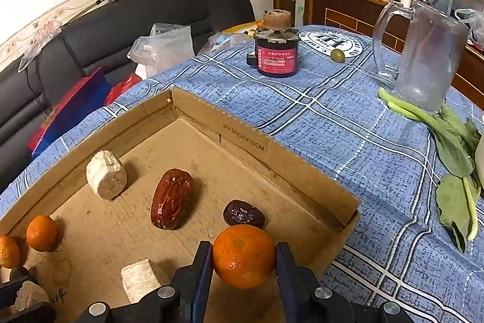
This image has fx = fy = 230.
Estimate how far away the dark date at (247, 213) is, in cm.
15.1
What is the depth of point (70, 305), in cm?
12.3
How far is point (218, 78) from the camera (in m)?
0.276
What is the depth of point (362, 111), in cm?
23.2
